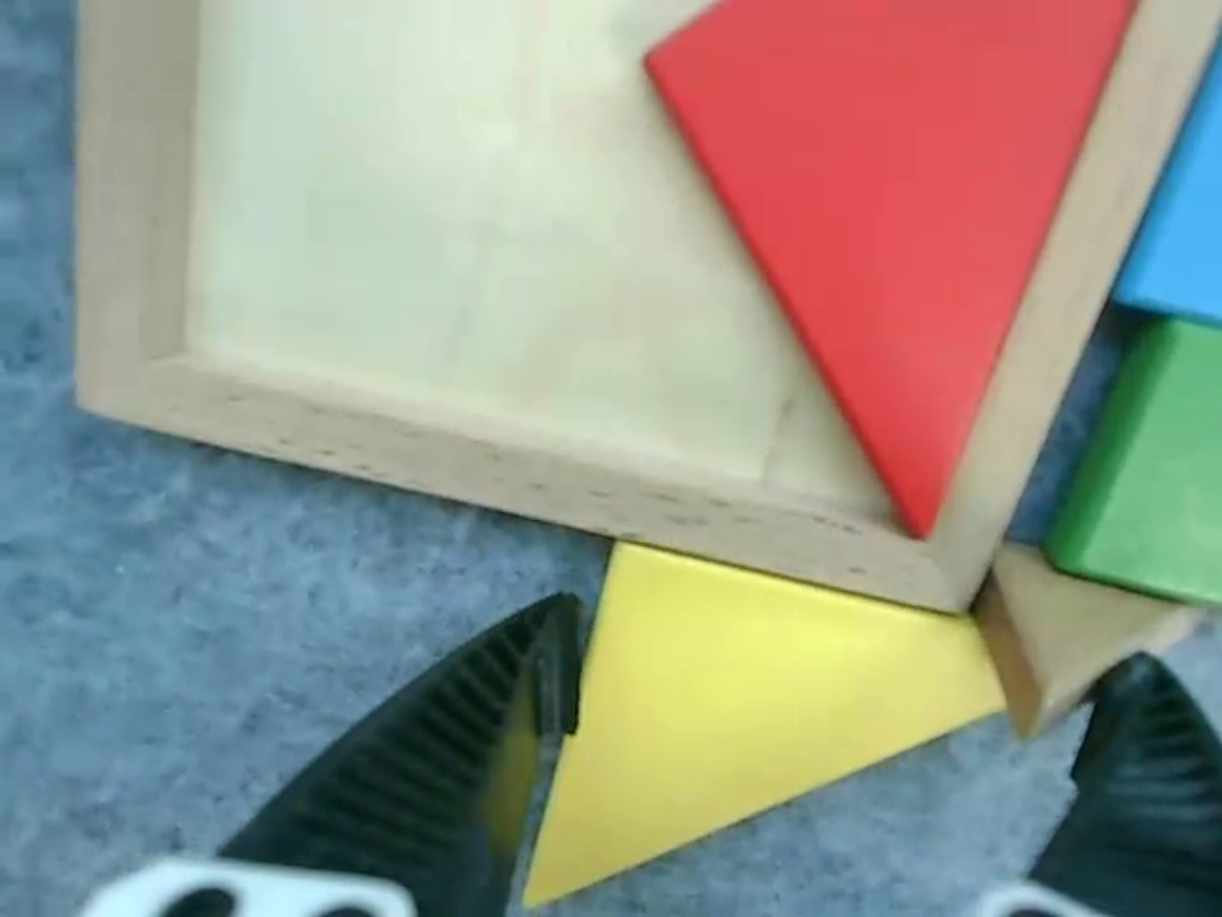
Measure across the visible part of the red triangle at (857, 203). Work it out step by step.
Physical size ~ 4.2 cm
Endpoints: (683, 135), (1030, 271)
Size in pixels = sqrt((1030 - 683)**2 + (271 - 135)**2) = 373 px
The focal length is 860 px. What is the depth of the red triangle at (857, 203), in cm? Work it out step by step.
Distance from the camera = focal length * physical size / size in pixels = 860 * 4.2 / 373 = 9.7 cm
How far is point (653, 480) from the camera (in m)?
0.110
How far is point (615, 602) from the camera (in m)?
0.117
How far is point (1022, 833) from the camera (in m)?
0.137
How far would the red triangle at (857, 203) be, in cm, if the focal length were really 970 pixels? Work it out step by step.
Distance from the camera = focal length * physical size / size in pixels = 970 * 4.2 / 373 = 10.9 cm
